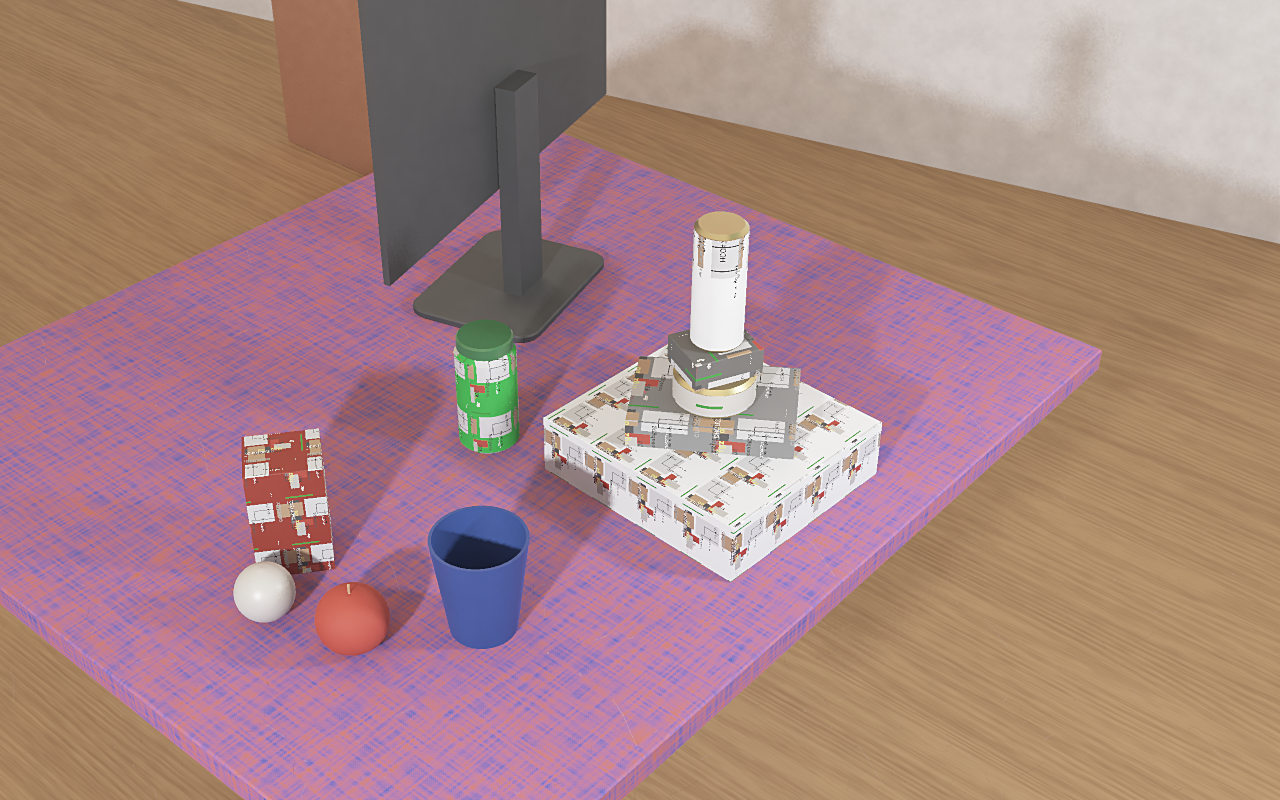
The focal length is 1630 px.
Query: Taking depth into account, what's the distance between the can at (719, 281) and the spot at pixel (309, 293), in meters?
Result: Somewhere around 0.66m.
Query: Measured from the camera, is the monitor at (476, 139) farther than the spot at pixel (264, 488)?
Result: yes
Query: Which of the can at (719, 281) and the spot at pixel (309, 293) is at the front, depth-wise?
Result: That's the can at (719, 281).
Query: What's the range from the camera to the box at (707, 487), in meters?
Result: 1.60m or so.
